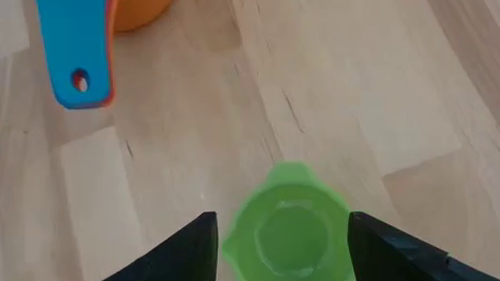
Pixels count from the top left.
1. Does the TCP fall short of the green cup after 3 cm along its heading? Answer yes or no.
yes
